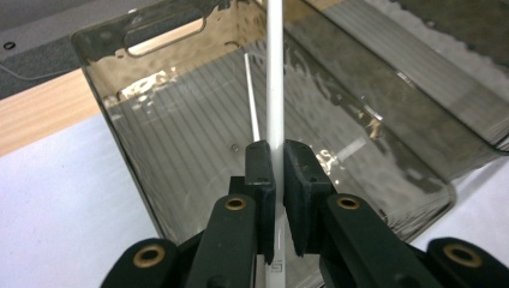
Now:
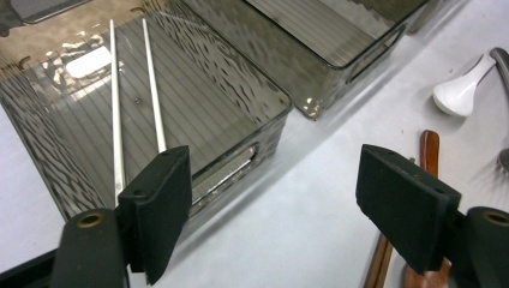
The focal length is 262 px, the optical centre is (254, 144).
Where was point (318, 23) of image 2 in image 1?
[428, 71]
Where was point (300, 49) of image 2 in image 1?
[446, 120]
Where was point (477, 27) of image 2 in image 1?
out of view
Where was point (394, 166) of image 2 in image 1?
on the gripper
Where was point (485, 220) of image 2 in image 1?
on the gripper
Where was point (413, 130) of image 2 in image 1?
out of view
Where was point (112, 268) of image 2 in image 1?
on the gripper
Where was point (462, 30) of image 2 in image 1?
out of view
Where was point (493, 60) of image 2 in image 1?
out of view
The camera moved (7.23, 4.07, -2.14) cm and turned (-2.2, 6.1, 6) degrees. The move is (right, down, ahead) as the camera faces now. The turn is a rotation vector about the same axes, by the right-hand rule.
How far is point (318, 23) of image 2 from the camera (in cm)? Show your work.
Match in image 1: (428, 71)
Lens distortion: small
With the camera's turn undone = (428, 71) rotated by (2.2, -6.1, -6) degrees = (384, 49)
Disparity in x = 384 - 318 = 66 px
Pixels from centre = 384 - 254 = 130 px
Depth = (focal length · move right - pixels from centre · move ahead) / disparity = (262 · 7.23 - 130 · (-2.14)) / 66 = (1894.26 - (-278.2)) / 66 = 2172.46 / 66 = 32.9 cm
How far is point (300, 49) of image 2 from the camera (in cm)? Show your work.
Match in image 1: (446, 120)
Lens distortion: small
With the camera's turn undone = (446, 120) rotated by (2.2, -6.1, -6) degrees = (403, 94)
Disparity in x = 403 - 300 = 103 px
Pixels from centre = 403 - 254 = 149 px
Depth = (focal length · move right - pixels from centre · move ahead) / disparity = (262 · 7.23 - 149 · (-2.14)) / 103 = (1894.26 - (-318.86)) / 103 = 2213.12 / 103 = 21.5 cm
